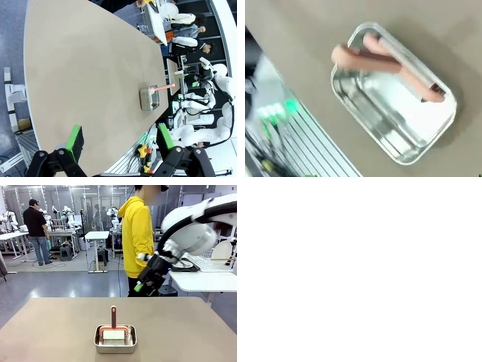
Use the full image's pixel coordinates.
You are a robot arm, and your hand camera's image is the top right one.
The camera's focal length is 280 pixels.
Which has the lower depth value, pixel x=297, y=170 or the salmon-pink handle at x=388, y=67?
The salmon-pink handle at x=388, y=67
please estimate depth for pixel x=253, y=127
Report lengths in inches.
31.7 in
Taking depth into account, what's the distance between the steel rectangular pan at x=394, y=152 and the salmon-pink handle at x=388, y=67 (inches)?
4.8 in
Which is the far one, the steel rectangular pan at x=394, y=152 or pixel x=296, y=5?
Pixel x=296, y=5
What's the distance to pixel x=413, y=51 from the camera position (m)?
0.395 m
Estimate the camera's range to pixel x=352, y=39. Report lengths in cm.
39.1 cm
